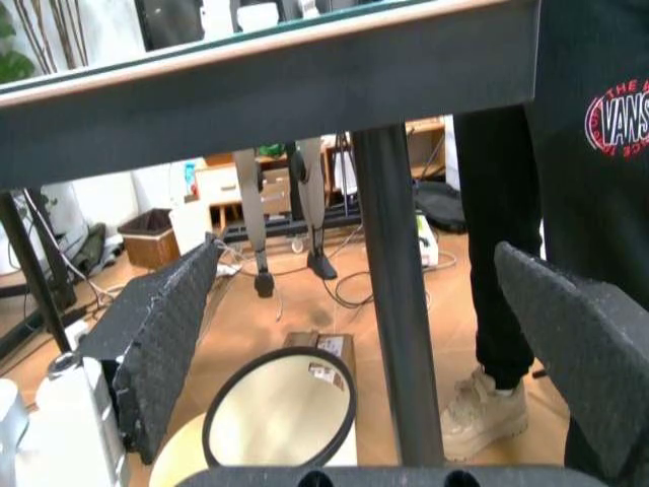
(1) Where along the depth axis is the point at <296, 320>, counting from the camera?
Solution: 145.5 cm
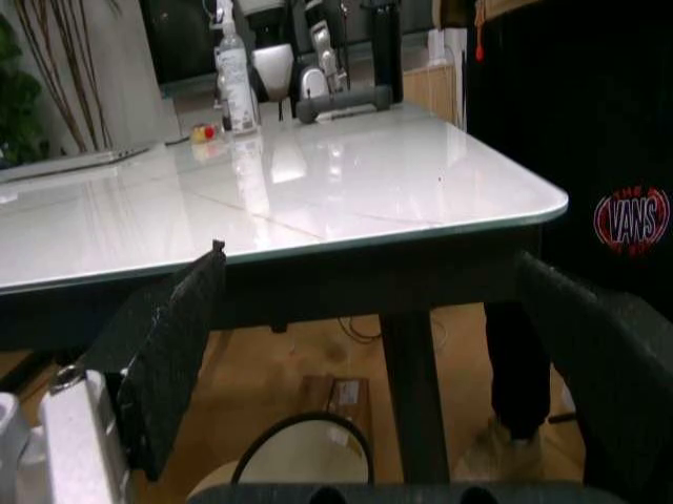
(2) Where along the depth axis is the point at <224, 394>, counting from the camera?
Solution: 137.0 cm
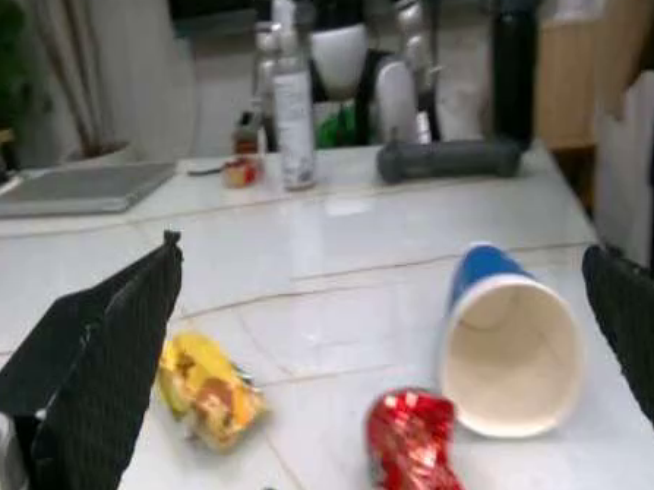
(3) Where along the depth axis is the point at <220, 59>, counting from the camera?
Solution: 263.6 cm
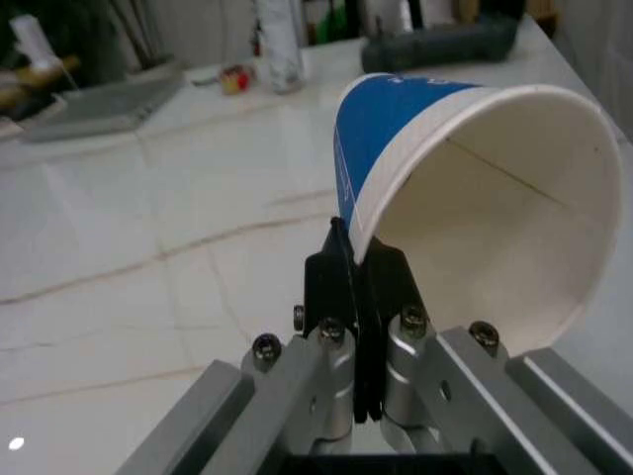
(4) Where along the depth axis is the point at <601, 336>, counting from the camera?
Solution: 17.3 cm
